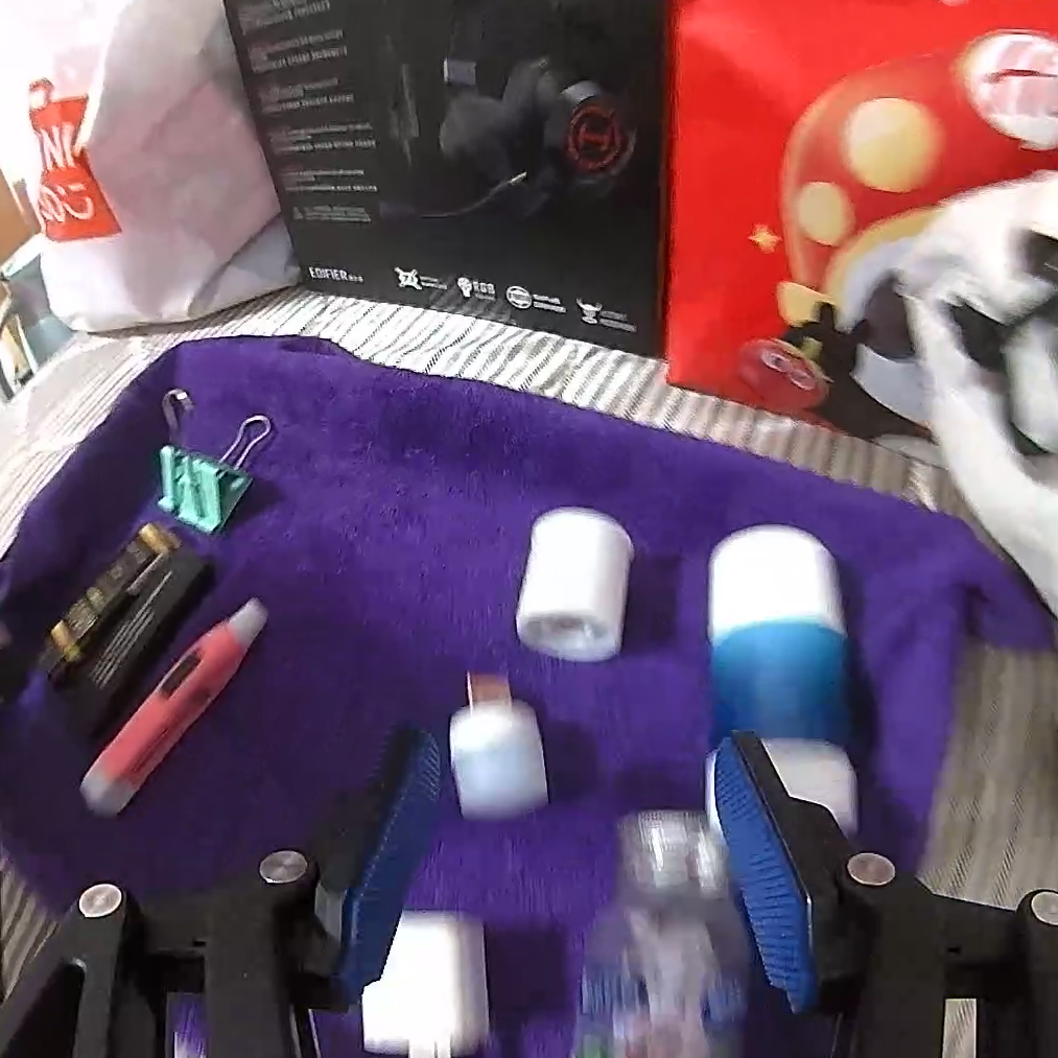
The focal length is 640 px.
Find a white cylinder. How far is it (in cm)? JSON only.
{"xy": [572, 601], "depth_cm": 16.8}
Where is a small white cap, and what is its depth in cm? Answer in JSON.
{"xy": [770, 572], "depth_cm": 15.9}
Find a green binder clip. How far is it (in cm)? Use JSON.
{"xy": [201, 488], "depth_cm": 21.5}
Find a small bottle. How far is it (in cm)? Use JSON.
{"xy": [659, 1011], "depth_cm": 10.4}
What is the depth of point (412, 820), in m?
0.098
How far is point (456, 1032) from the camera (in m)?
0.110
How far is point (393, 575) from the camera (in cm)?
20.5
